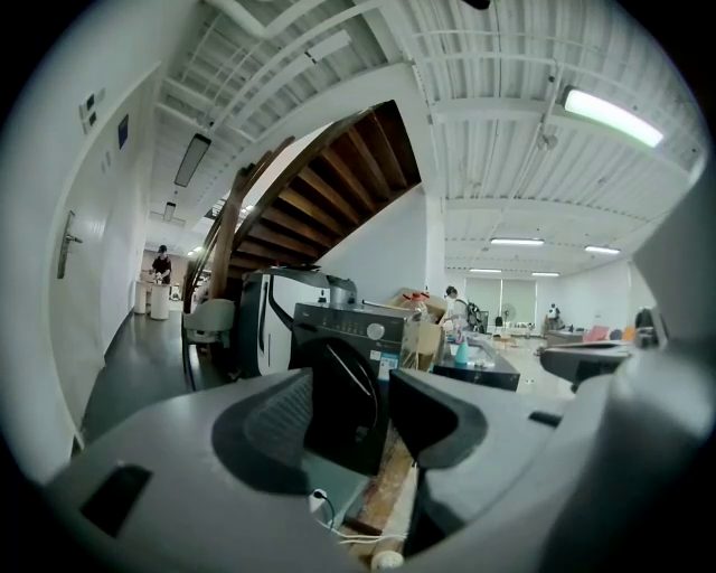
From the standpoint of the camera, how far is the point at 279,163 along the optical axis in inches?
57.08

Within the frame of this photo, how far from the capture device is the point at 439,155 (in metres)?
1.53

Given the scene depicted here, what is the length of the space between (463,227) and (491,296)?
12.299ft

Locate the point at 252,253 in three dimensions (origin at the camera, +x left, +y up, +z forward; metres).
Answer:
(1.252, 0.414, 1.845)

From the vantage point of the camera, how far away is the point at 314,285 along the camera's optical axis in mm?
1230

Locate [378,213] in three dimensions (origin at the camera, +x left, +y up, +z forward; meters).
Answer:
(-0.329, 1.047, 2.244)

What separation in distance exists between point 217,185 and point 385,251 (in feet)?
9.65

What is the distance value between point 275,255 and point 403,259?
1.70 m

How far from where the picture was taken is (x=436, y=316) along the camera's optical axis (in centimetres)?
162.7

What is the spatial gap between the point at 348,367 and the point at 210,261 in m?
2.70

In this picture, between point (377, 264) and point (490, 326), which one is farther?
point (490, 326)

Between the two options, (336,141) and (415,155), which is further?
(415,155)

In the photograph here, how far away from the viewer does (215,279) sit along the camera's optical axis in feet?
5.00

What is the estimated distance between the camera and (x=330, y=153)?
1268mm

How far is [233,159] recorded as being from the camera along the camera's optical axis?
1634mm

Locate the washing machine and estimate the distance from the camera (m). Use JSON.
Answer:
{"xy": [348, 337], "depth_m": 0.688}

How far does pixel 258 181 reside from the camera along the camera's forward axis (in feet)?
5.14

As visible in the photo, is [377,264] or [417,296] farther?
[377,264]
